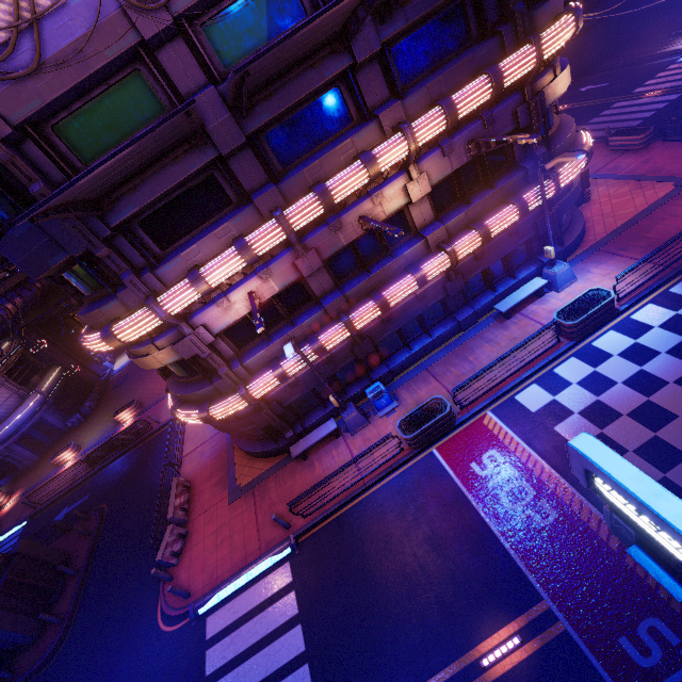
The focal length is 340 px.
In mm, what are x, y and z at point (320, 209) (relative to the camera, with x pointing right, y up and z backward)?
(-693, 4390, -11375)

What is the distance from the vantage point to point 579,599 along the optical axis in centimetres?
850

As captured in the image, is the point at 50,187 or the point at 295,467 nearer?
the point at 50,187

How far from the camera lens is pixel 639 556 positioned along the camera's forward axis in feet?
12.8

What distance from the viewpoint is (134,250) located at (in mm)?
11281

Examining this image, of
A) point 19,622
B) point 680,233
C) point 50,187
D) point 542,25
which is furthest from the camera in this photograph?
point 19,622

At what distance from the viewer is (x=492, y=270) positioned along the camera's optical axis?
16688 mm

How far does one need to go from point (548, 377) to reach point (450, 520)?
6.56 metres

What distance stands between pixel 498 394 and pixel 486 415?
0.94 meters

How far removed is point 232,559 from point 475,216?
1737cm

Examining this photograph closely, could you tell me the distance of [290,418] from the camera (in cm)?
1647

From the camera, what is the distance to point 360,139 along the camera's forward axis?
11539 mm

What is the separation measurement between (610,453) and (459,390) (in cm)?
1078

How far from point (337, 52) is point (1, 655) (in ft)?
93.8

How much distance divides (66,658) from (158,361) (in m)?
13.9

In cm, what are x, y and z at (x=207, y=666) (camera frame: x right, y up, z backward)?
(-458, -1114, -1167)

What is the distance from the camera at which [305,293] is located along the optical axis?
14.2m

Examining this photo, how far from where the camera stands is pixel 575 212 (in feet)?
59.0

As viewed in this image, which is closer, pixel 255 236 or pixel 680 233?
pixel 255 236

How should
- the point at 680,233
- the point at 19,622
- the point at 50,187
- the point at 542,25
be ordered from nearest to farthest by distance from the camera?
the point at 50,187, the point at 542,25, the point at 680,233, the point at 19,622

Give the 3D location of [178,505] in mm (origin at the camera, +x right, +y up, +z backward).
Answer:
(-8102, -8208, -17000)

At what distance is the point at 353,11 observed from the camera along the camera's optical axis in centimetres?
865
